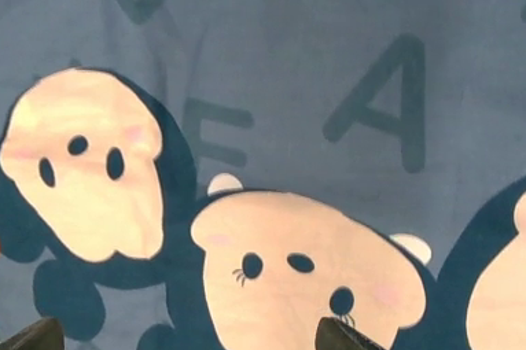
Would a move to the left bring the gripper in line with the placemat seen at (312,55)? no
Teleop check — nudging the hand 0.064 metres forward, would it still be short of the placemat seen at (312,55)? yes
